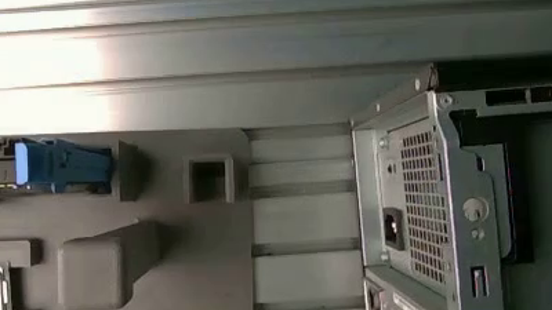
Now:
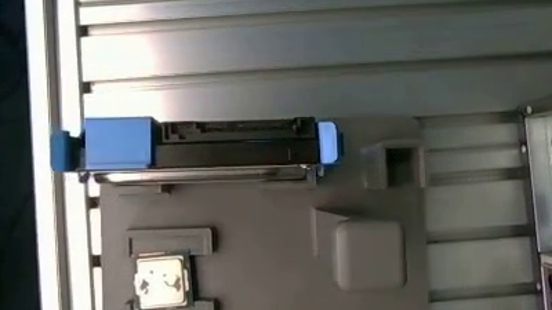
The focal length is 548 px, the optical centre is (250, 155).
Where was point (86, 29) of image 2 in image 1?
out of view
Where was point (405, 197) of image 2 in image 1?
[230, 210]
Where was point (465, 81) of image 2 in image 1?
[296, 94]
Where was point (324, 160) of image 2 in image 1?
[20, 180]
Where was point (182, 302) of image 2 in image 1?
out of view
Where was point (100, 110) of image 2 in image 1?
out of view
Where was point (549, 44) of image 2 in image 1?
[382, 56]
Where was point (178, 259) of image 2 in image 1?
out of view
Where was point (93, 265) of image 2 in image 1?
out of view
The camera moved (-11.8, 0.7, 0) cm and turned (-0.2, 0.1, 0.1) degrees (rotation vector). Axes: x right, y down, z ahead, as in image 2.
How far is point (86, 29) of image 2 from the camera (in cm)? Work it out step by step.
In image 1: out of view, so can't triangulate
Depth by eye ≈ 38.2 cm
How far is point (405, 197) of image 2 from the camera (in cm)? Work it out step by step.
In image 1: (230, 210)
Lens distortion: small
Without the rotation = (230, 210) rotated by (0.2, -0.1, -0.1) degrees = (229, 208)
Shift in x = 229 − 405 = -176 px
Pixels from centre = 229 − 250 = -21 px
Depth = (focal length × move right − pixels from centre × move ahead) ÷ shift = (548 × (-11.8) − (-21) × 0) ÷ (-176) = (-6466.4 − 0) ÷ (-176) = -6466.4 ÷ (-176) = 36.7 cm
